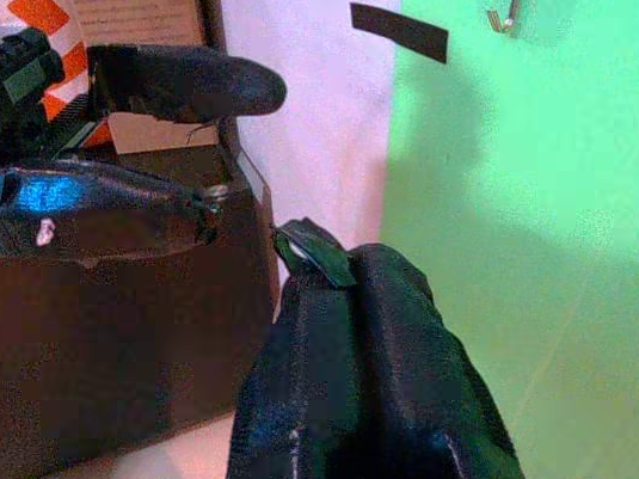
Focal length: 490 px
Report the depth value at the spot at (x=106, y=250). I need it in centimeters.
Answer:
approximately 12 centimeters
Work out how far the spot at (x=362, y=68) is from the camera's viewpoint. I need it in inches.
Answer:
approximately 14 inches
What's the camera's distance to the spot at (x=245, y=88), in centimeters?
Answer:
approximately 18 centimeters
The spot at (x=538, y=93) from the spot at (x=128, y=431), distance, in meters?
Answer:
approximately 0.88 meters
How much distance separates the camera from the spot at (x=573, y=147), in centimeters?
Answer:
approximately 20 centimeters
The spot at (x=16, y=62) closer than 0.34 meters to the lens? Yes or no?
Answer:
yes
